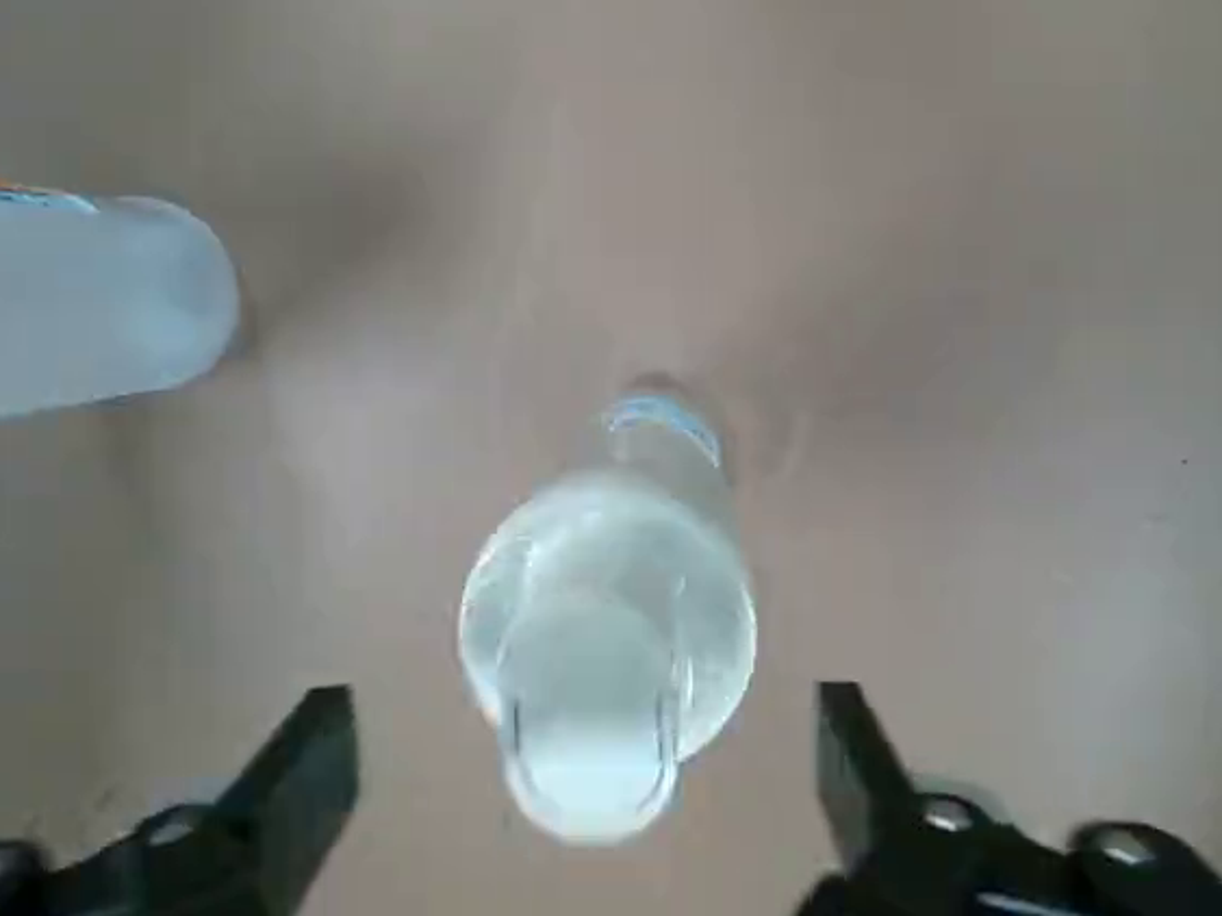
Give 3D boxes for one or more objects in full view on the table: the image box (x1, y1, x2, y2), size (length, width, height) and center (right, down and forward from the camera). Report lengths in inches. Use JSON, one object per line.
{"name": "white plastic bottle", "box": [460, 393, 755, 844], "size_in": [2.7, 2.1, 9.5], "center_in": [0.3, 0.8, 10.7]}

